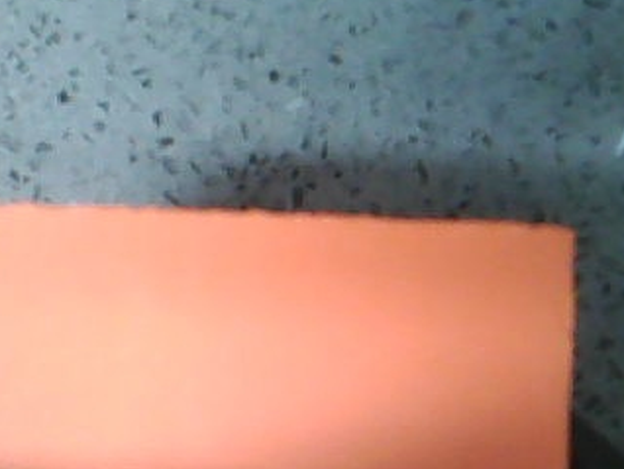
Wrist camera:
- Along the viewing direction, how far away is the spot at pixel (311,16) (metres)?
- Around 0.163 m.
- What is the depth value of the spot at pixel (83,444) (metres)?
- I'd say 0.095 m.
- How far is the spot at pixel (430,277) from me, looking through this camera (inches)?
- 3.9 in.
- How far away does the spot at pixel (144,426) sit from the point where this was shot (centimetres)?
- About 9.5 cm from the camera.
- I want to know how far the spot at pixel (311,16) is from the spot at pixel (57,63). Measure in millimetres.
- I'd say 43 mm.
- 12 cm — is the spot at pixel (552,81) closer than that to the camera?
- Nope.
